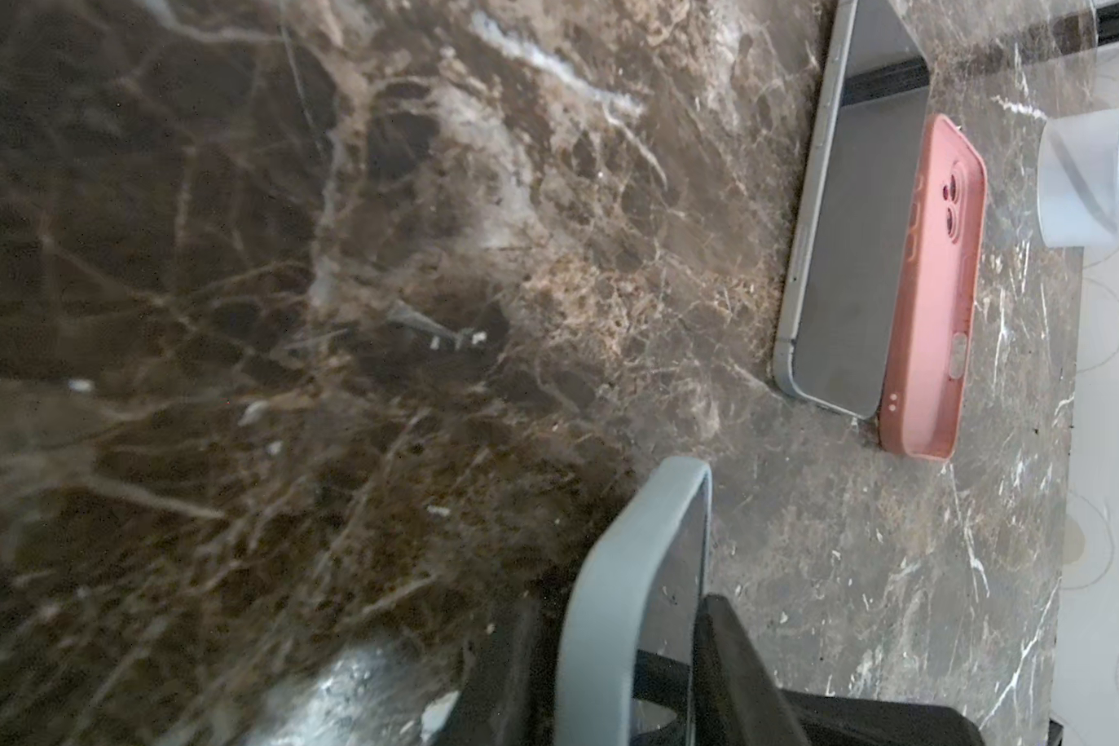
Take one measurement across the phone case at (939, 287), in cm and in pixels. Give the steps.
Actual size ≈ 15.5 cm
Opposite edges: (912, 456), (964, 137)
Apparent size = √((964 - 912)² + (456 - 137)²) = 323 px
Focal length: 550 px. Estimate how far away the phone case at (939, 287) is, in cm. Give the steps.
Distance from the camera = focal length × actual size / apparent size = 550 × 15.5 / 323 = 26.4 cm
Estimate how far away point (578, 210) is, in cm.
12.7
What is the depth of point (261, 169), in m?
0.085
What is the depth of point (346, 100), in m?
0.093
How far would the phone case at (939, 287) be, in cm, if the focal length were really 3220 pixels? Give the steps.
Distance from the camera = focal length × actual size / apparent size = 3220 × 15.5 / 323 = 154.5 cm
